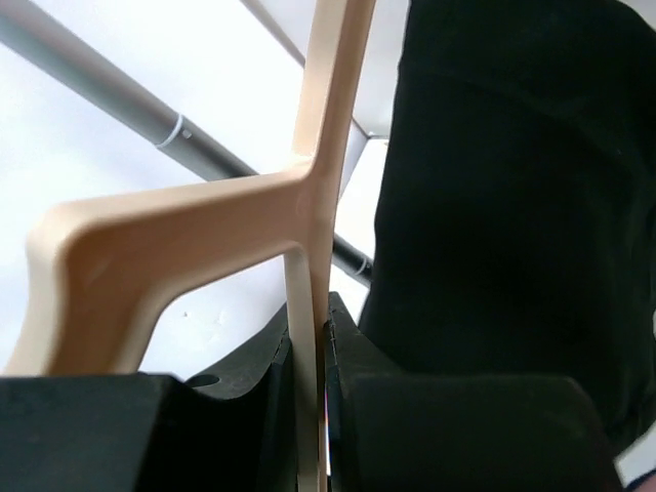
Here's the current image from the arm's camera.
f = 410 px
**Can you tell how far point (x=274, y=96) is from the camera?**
Roughly 0.664 m

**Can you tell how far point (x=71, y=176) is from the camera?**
Roughly 0.496 m

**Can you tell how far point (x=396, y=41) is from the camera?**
Roughly 0.552 m

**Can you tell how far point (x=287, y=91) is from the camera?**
Roughly 0.680 m

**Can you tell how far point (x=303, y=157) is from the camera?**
Roughly 0.092 m

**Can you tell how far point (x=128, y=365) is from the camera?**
Roughly 0.063 m

